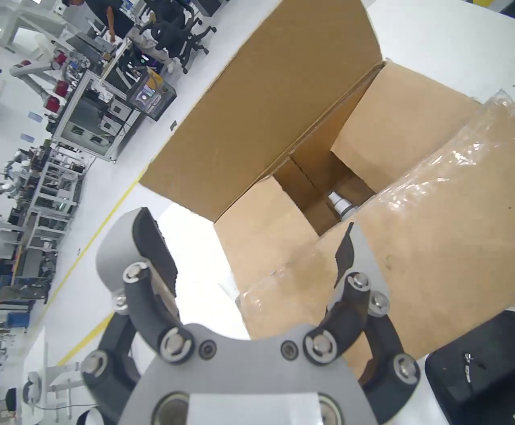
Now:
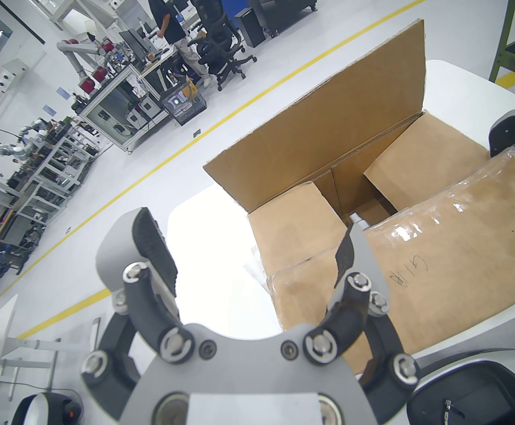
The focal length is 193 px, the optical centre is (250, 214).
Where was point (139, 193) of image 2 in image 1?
[134, 199]
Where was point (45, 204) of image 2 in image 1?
[50, 232]
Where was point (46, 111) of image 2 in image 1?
[24, 139]
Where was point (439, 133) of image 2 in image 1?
[407, 85]
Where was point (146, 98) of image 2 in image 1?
[114, 101]
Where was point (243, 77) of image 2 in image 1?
[206, 52]
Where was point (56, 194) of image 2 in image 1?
[57, 220]
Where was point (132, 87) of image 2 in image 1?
[98, 94]
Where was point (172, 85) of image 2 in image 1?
[134, 81]
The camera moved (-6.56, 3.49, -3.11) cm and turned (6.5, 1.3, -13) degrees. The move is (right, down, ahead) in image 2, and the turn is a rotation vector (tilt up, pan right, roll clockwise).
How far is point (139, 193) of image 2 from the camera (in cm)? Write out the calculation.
In image 1: (134, 199)
Lens distortion: small
With the camera's turn undone = (134, 199) rotated by (-6.5, -1.3, 13) degrees = (133, 194)
Disparity in x = 133 - 139 = -6 px, too small to triangulate
Depth ≈ 239.4 cm
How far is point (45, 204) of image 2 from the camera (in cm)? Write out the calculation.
In image 1: (50, 232)
Lens distortion: too large to triangulate
Depth ≈ 384.0 cm
